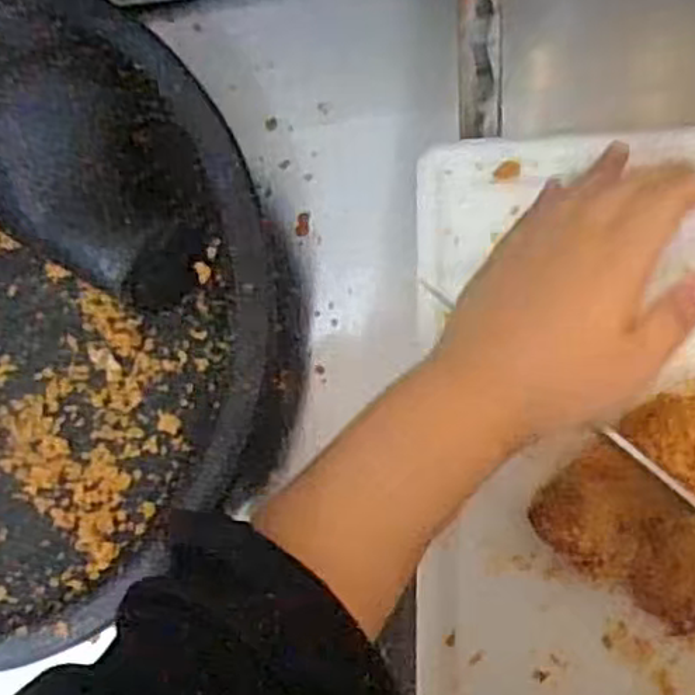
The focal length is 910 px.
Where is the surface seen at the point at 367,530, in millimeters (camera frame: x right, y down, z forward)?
(7, 67, 328)

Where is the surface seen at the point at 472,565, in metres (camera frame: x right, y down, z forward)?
(0.062, 0.109, 0.444)

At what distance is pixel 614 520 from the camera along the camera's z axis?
1.342 feet

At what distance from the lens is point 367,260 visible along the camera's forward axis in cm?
68.5

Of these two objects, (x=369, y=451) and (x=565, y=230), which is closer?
(x=369, y=451)

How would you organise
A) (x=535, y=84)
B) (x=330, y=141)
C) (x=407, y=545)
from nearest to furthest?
(x=407, y=545), (x=330, y=141), (x=535, y=84)

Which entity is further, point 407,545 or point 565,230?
point 565,230

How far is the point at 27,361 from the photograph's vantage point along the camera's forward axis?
0.458 meters

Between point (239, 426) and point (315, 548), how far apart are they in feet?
0.395

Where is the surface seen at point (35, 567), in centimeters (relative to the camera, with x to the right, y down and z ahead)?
(-15.6, 10.9, 43.5)

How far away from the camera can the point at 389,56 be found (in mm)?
647

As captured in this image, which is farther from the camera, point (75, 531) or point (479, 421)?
point (75, 531)

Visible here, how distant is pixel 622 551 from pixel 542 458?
0.059 metres

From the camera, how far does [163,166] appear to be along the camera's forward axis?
1.447 ft

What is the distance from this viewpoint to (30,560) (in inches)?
17.18

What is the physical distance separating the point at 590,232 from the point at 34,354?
27.0 cm

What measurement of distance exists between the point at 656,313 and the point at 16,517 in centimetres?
31.2

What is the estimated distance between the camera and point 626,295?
0.364m

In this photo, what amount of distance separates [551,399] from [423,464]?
0.058 meters

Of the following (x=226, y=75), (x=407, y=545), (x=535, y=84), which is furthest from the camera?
(x=535, y=84)

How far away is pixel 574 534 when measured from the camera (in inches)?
16.05

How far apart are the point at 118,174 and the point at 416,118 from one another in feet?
0.964

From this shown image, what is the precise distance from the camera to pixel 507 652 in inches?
17.04
